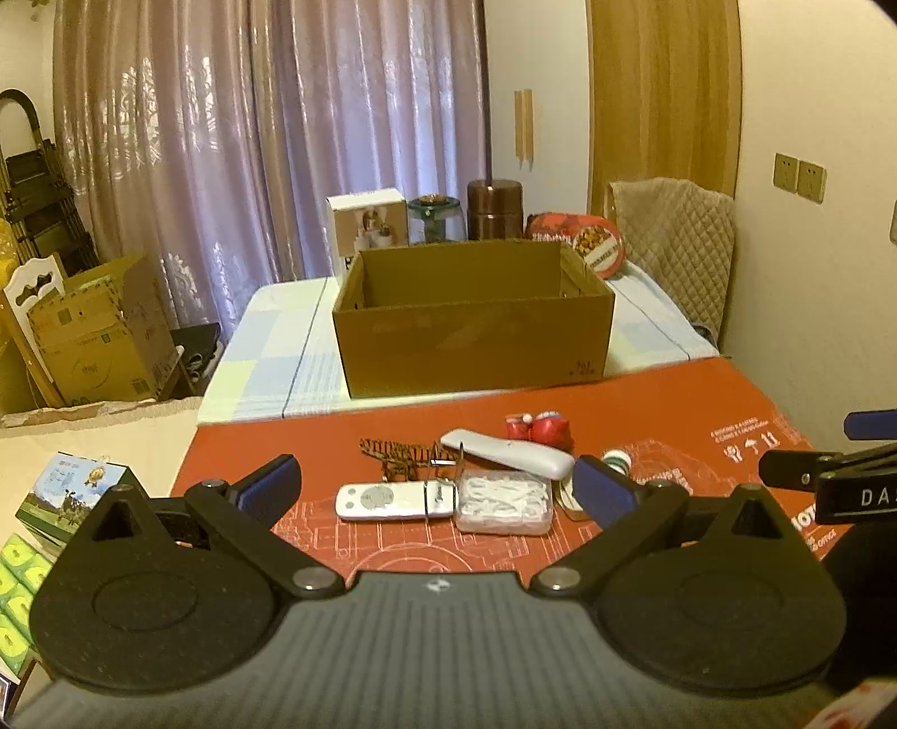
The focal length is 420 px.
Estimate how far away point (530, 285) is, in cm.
66.9
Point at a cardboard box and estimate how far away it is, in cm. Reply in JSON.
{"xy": [493, 314], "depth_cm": 46.3}
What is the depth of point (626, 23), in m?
0.628
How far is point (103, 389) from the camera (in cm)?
97.3
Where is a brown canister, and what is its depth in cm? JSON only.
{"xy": [493, 201], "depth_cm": 73.3}
